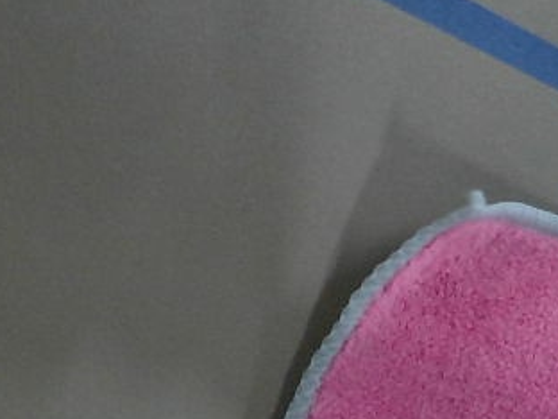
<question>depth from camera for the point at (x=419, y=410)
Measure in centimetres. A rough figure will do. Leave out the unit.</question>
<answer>21</answer>
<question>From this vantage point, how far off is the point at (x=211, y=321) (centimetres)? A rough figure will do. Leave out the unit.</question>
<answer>19</answer>
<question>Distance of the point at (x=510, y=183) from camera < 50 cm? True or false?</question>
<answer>True.</answer>
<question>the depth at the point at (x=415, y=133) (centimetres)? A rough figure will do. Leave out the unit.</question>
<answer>20</answer>
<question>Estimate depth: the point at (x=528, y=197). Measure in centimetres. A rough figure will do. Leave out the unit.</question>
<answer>21</answer>
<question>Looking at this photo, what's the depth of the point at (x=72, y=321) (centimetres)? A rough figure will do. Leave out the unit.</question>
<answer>18</answer>
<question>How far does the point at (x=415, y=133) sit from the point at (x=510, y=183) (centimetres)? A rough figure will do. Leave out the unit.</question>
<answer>3</answer>
